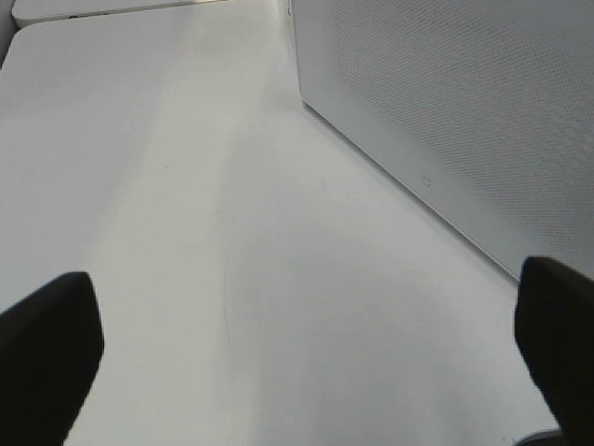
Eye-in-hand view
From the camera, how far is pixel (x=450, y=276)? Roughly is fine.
~41 centimeters
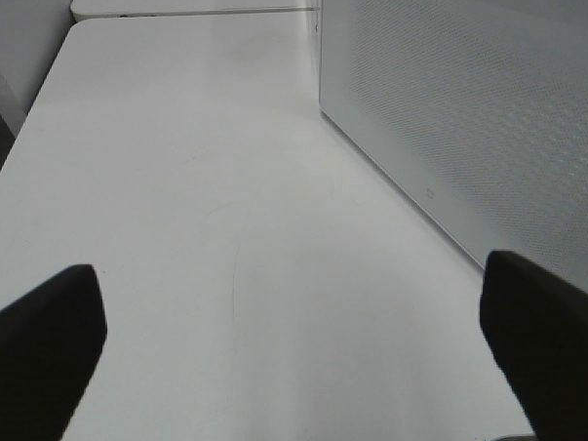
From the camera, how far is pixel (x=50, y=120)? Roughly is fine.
~55 centimeters
